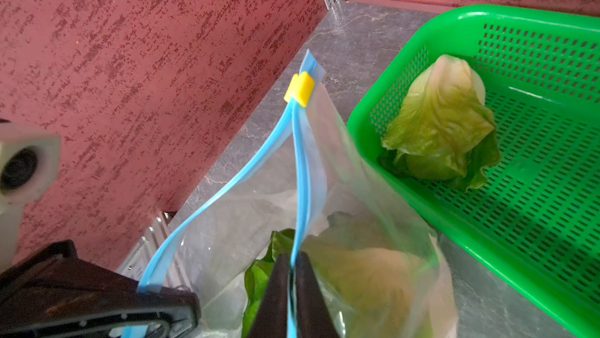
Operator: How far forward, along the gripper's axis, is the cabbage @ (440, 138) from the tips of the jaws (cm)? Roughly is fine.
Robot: 17
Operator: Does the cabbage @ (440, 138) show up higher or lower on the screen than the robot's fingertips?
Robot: Higher
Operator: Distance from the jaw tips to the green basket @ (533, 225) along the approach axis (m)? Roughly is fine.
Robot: 0.13
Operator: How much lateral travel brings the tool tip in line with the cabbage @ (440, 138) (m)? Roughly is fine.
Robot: 0.17 to the right
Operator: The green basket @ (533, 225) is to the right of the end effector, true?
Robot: Yep
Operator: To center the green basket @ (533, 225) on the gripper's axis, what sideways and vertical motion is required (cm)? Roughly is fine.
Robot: 29 to the right, 11 down
